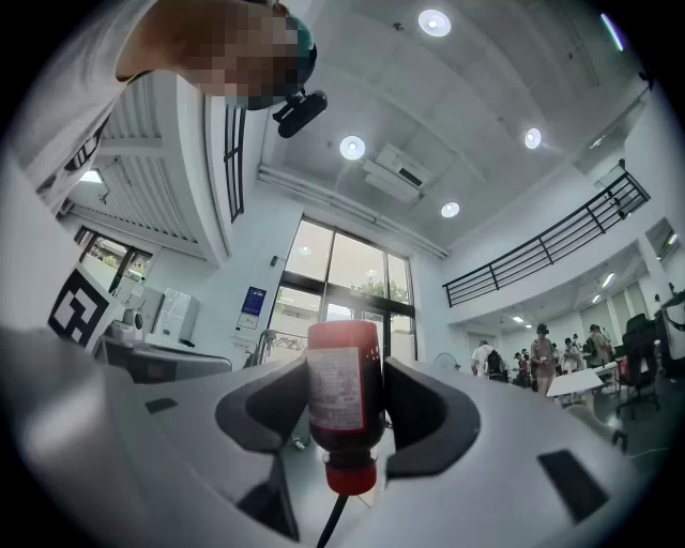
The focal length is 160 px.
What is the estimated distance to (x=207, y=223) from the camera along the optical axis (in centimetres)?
161.7

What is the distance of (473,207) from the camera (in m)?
4.197

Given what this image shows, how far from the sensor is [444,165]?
3.559 m

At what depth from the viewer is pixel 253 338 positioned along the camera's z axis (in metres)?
2.269

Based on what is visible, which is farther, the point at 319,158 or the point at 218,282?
the point at 319,158

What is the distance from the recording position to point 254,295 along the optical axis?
2.529 m

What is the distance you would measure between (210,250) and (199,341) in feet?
4.579

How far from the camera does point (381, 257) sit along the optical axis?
4.632 meters

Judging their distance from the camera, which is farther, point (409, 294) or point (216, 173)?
point (409, 294)

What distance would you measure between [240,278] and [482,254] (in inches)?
234.66

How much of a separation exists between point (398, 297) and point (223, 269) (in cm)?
410.4

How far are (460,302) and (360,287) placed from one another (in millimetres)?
3065

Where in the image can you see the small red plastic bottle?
[344,398]

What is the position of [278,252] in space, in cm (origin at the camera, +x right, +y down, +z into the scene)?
(-132.6, -53.2, 303.7)

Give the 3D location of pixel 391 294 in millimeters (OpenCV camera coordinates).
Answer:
(1205, 424, 4213)

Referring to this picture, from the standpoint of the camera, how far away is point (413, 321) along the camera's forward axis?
4130 mm

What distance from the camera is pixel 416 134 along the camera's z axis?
3.062 meters

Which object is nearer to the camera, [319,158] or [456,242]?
[319,158]
